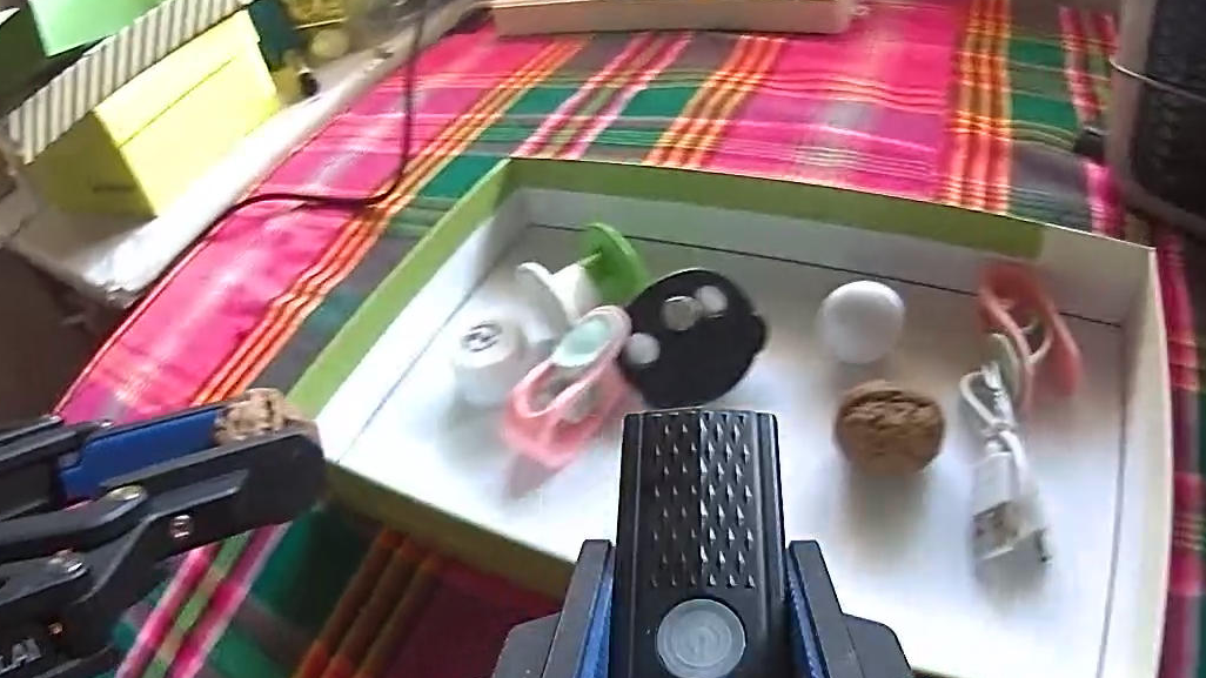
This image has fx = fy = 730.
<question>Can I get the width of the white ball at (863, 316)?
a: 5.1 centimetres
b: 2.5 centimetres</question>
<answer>b</answer>
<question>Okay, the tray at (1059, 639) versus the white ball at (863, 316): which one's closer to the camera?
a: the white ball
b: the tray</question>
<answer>b</answer>
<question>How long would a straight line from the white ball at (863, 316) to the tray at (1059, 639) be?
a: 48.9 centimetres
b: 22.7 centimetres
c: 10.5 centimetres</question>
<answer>c</answer>
